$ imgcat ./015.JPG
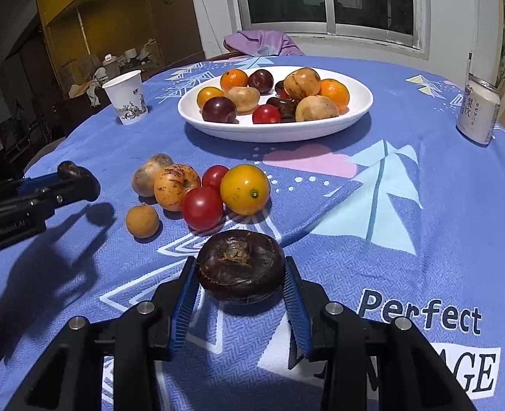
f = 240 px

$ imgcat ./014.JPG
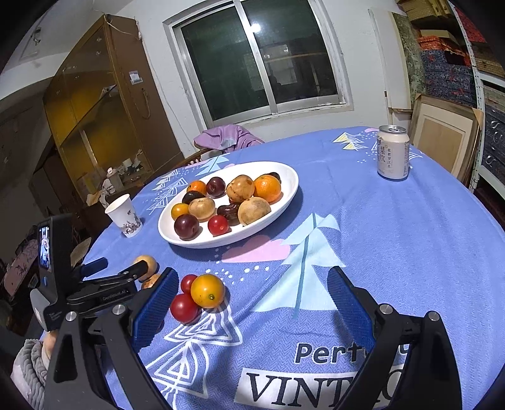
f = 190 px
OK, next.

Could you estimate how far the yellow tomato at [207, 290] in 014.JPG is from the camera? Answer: 17.8 cm.
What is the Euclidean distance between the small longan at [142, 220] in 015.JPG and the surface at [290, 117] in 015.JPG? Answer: 18.9 cm.
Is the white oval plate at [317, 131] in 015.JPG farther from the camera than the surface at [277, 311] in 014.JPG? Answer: Yes.
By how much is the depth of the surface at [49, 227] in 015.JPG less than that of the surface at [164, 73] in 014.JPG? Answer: 89.5 cm.
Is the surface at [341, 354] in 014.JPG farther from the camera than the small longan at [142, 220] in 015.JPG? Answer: No.
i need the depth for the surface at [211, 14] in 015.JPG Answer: 111.5 cm.
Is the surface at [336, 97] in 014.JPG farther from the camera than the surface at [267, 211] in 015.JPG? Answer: Yes.
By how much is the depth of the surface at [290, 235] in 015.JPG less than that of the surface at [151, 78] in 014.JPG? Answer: 91.8 cm.
